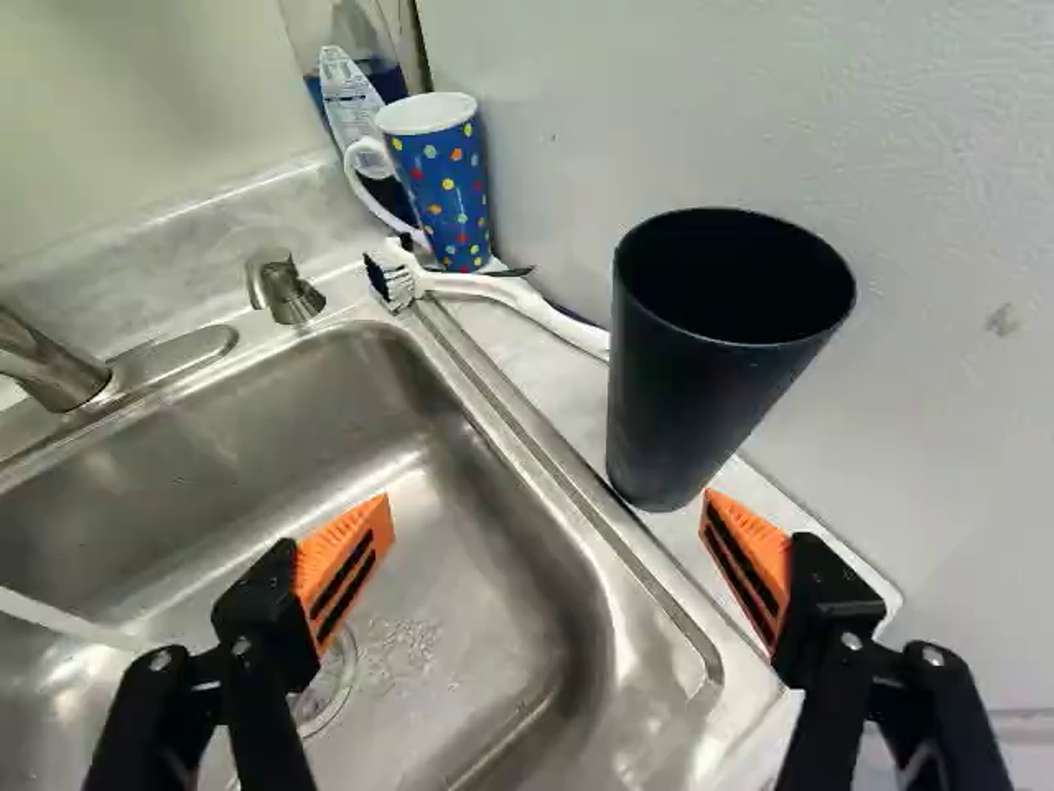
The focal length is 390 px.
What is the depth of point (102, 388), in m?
0.340
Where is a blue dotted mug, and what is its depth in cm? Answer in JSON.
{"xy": [447, 190], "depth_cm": 35.4}
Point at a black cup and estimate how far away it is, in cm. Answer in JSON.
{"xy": [707, 363], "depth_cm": 13.8}
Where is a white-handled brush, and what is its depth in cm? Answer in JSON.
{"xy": [517, 299], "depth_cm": 37.3}
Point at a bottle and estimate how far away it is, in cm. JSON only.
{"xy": [349, 83], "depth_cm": 34.1}
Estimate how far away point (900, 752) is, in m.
0.096
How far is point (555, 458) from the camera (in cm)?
29.7
